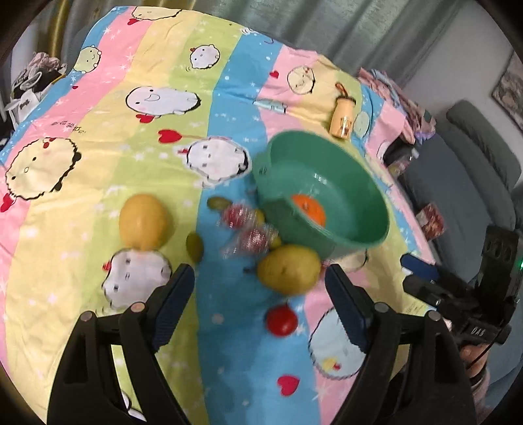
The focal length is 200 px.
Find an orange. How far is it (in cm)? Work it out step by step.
Location: (307, 204)
Endpoints: (297, 193), (325, 222)
Apparent size = sqrt((325 - 297)^2 + (222 - 193)^2) = 40 px
Real size ≈ 5.1 cm
Depth = focal length * real size / apparent size = 200 * 5.1 / 40 = 25.5 cm
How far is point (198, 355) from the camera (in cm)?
13.7
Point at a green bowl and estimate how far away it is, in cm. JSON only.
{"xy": [304, 162], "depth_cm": 33.4}
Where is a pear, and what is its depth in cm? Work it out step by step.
Location: (289, 269)
Endpoints: (278, 292), (300, 246)
Apparent size = sqrt((300 - 278)^2 + (292 - 246)^2) = 51 px
Real size ≈ 5.1 cm
Depth = focal length * real size / apparent size = 200 * 5.1 / 51 = 20.0 cm
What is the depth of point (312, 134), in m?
0.304
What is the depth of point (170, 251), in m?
0.189
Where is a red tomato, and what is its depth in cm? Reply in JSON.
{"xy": [280, 319], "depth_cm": 17.1}
